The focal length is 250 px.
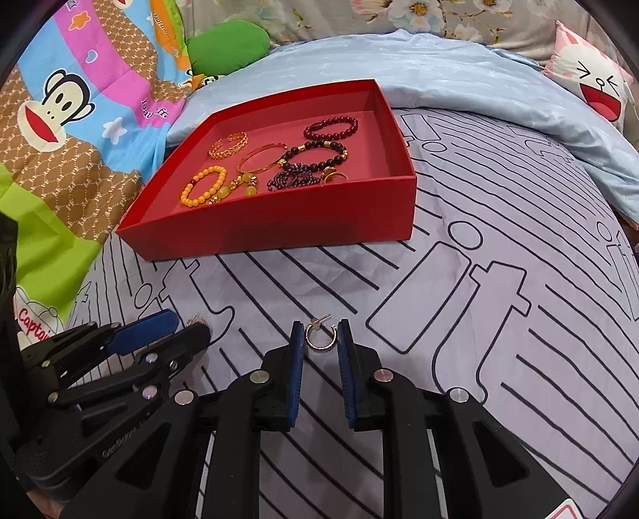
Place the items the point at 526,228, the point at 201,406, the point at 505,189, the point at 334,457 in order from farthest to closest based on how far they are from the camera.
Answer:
the point at 505,189, the point at 526,228, the point at 334,457, the point at 201,406

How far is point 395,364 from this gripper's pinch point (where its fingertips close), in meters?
0.041

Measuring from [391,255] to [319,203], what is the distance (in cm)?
5.6

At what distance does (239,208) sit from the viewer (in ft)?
0.451

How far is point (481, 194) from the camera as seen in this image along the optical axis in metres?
0.164

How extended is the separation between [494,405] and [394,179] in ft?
0.418

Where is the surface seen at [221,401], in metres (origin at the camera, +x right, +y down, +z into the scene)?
(-0.031, 0.042, 0.065)

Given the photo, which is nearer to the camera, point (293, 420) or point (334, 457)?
point (293, 420)

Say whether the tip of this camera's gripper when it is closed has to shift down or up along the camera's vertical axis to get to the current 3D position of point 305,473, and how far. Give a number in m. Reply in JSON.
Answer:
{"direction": "down", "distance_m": 0.066}

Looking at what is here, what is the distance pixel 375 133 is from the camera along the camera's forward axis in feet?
0.789

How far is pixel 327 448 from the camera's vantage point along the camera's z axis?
9.9 cm

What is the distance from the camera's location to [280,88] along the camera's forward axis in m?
0.327

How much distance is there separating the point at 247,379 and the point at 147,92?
26.43 inches

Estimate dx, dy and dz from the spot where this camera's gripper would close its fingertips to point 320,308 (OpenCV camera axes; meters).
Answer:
(-0.001, -0.013, 0.012)

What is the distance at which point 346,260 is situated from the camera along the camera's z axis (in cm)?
15.6

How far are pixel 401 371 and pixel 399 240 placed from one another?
0.083 metres

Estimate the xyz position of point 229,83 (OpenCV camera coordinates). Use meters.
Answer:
(-0.239, -0.489, 0.484)

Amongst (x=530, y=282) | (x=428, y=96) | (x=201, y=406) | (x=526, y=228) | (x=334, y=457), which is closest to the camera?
(x=201, y=406)

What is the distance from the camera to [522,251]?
5.07 inches

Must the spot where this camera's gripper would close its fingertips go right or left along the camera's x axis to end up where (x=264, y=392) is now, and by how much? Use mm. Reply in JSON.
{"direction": "left", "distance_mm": 20}

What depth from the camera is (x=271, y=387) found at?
7.7 centimetres

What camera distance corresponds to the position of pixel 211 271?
176 mm

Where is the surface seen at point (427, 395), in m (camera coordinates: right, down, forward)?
(0.034, 0.041, 0.066)

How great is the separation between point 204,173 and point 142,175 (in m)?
0.192

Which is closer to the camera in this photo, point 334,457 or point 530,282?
point 334,457

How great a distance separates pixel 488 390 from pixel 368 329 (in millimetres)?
75
